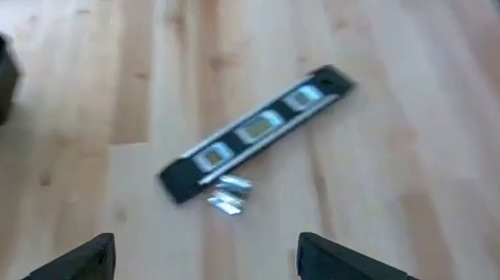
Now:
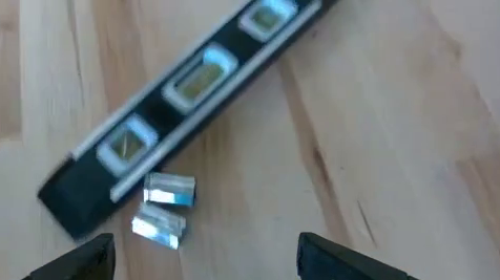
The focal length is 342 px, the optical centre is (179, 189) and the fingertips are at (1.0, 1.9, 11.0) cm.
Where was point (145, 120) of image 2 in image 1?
[225, 144]
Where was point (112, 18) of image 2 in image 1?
[209, 82]
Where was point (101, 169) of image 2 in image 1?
[197, 167]
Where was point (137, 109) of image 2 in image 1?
[221, 138]
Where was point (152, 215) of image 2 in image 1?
[224, 196]
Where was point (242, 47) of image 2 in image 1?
[286, 112]
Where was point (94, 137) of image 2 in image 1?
[194, 149]
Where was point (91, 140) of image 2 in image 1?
[193, 150]
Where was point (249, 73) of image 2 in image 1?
[289, 128]
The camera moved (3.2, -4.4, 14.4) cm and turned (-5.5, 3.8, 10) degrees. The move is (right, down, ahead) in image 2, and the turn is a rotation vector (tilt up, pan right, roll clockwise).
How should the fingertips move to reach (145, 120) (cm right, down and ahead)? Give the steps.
Same point in image 1: (225, 144)
Lens distortion: small
Without the rotation = (225, 144) rotated by (5.5, -3.8, -10) degrees = (191, 105)
Parallax in x = 191 - 145 = 46 px
Pixels from centre = 191 - 179 = 12 px
Depth = (focal length · move right - pixels from centre · move ahead) / parallax = (342 · 3.2 - 12 · 14.4) / 46 = (1094.4 - 172.8) / 46 = 921.6 / 46 = 20.0 cm
Right of the camera = (x - centre x) · depth / focal length = (145 - 179) · 20.0 / 342 = -2.0 cm
Down from the camera = (y - centre y) · depth / focal length = (120 - 189) · 20.0 / 342 = -4.0 cm
From the fingertips = (right, down, depth) - fingertips = (-2.0, -4.0, 20.0) - (1.0, 1.9, 11.0) = (-3.0, -5.9, 9.0) cm
Between the fingers? no
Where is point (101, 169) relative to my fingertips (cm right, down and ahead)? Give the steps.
Same point in image 1: (197, 167)
Lens distortion: small
Without the rotation = (197, 167) rotated by (5.5, -3.8, -10) degrees = (167, 133)
Parallax in x = 167 - 101 = 66 px
Pixels from centre = 167 - 179 = -12 px
Depth = (focal length · move right - pixels from centre · move ahead) / parallax = (342 · 3.2 - (-12) · 14.4) / 66 = (1094.4 - (-172.8)) / 66 = 1267.2 / 66 = 19.2 cm
Right of the camera = (x - centre x) · depth / focal length = (101 - 179) · 19.2 / 342 = -4.4 cm
Down from the camera = (y - centre y) · depth / focal length = (169 - 189) · 19.2 / 342 = -1.1 cm
From the fingertips = (right, down, depth) - fingertips = (-4.4, -1.1, 19.2) - (1.0, 1.9, 11.0) = (-5.4, -3.0, 8.2) cm
Between the fingers? no
